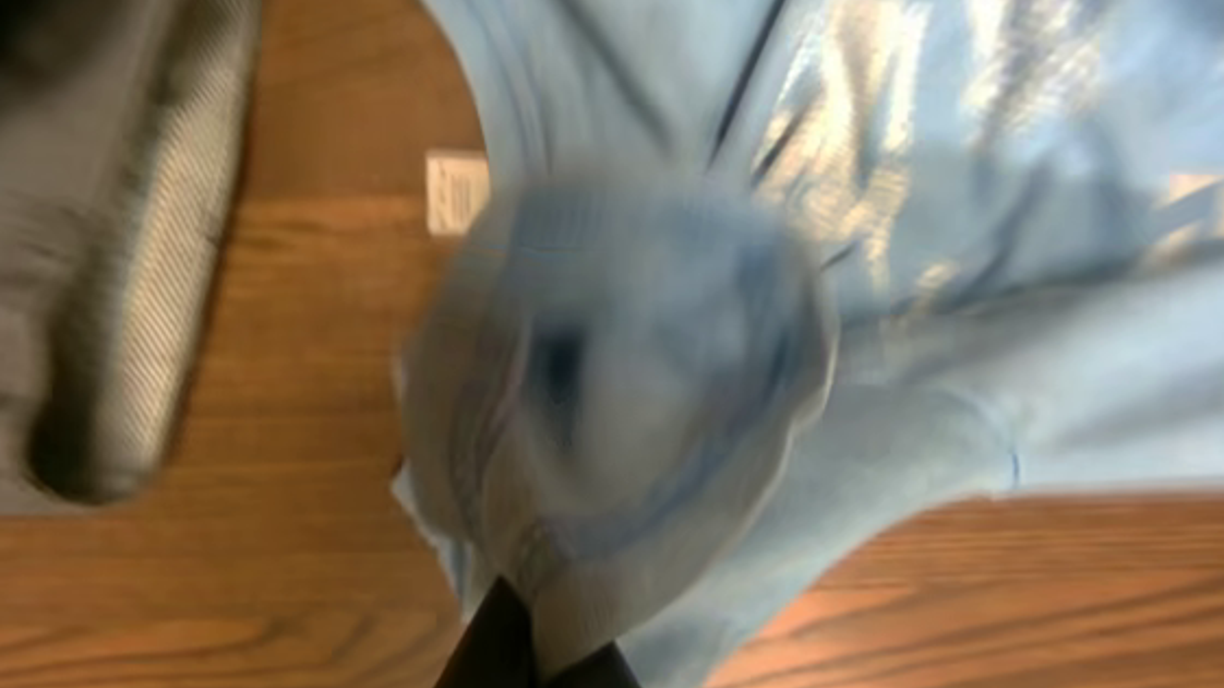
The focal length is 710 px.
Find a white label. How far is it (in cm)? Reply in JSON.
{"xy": [457, 169], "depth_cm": 24.5}
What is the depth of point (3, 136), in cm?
18.0
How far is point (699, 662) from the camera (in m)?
0.270
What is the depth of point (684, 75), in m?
0.232
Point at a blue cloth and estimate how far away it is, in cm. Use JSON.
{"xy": [969, 119], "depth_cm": 22.9}
